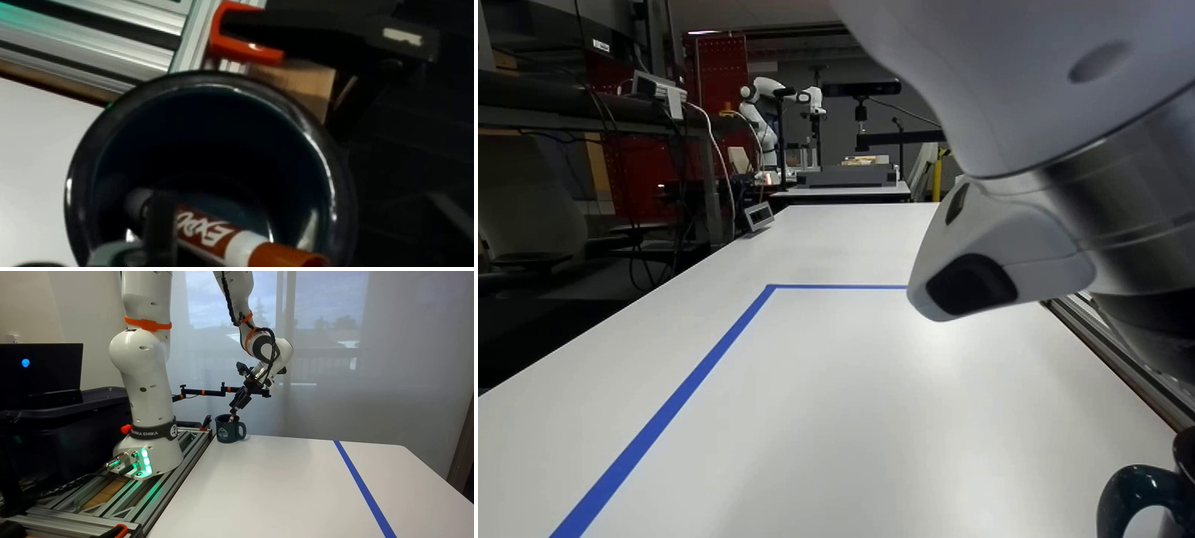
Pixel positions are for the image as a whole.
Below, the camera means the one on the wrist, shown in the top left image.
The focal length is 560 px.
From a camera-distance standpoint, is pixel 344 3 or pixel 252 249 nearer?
pixel 252 249

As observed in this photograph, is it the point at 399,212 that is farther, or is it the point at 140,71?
the point at 399,212

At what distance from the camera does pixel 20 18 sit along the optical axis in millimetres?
279

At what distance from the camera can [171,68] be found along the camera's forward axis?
278 mm

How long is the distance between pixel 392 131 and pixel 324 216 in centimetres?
103.4

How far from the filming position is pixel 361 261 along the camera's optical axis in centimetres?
107.0

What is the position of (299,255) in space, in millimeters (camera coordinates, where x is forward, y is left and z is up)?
(176, -20, -38)

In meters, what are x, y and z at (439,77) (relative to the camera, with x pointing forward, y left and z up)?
(1.272, -0.440, 0.123)

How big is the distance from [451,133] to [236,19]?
1.044 metres

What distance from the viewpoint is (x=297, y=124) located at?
0.710 ft

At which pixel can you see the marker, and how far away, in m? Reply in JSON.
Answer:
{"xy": [240, 248], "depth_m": 0.193}

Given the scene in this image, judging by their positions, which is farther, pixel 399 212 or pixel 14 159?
pixel 399 212

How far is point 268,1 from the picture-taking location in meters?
0.298

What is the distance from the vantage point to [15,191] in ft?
0.913

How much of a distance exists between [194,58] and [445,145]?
3.382 feet

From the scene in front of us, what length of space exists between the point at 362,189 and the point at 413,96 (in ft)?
0.833

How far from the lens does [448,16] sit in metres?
1.345

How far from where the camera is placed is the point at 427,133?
1.209m
